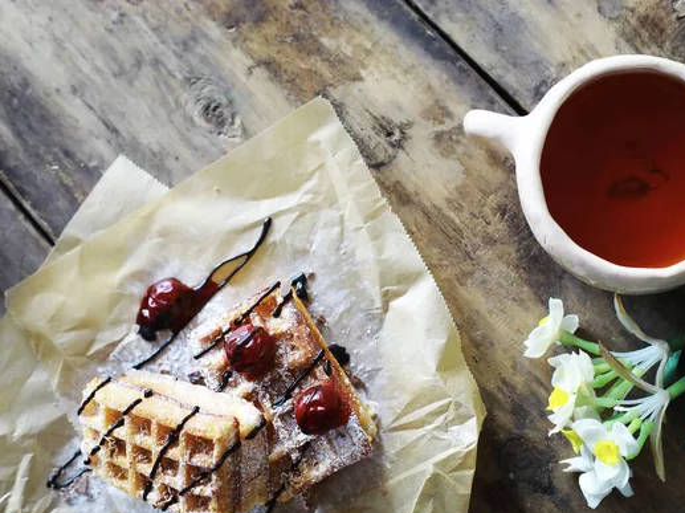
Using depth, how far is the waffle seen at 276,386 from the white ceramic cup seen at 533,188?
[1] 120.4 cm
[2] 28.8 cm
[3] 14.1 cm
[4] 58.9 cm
3
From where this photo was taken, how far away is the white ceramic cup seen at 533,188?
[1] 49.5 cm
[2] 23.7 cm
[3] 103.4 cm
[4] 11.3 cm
1
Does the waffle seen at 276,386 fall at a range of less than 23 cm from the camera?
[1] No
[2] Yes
1
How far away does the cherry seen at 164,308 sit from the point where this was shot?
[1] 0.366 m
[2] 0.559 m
2
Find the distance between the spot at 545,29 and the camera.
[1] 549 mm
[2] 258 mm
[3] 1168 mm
1
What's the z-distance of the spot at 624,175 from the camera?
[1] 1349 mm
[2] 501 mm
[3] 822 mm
2
